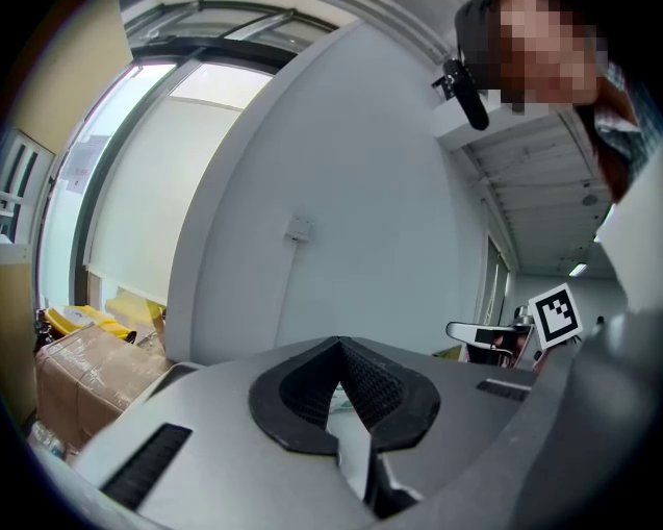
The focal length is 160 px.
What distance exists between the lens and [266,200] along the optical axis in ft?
1.601

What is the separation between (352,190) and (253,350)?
727 mm

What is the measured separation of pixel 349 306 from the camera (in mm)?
630

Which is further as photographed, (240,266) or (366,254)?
(366,254)

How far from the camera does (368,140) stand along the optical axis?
0.647m

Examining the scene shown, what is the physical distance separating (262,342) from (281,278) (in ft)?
0.774

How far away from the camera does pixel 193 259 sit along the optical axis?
0.385 meters

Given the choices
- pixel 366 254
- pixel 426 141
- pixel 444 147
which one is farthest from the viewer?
pixel 444 147

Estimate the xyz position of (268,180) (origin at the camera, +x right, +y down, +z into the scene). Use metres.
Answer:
(-0.221, -0.292, 0.484)

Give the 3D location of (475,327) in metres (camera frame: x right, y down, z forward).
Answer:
(0.205, 0.091, 0.168)

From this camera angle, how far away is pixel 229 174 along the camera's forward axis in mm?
416

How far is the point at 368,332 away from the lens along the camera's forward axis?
26.60 inches

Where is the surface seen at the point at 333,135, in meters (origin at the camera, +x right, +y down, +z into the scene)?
(0.007, -0.568, 0.572)

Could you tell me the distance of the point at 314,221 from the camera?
561 mm

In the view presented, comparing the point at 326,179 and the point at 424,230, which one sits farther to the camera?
the point at 424,230

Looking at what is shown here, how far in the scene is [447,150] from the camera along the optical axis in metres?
0.988

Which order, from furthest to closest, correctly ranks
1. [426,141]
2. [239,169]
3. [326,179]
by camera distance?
[426,141] → [326,179] → [239,169]

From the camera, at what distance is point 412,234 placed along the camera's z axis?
2.545 feet

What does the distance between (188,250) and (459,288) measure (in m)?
1.630

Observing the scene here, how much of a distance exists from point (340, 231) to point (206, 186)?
0.495m

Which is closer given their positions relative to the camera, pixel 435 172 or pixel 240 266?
pixel 240 266

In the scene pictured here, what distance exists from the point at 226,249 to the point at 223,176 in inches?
9.39

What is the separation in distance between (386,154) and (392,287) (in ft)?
2.271
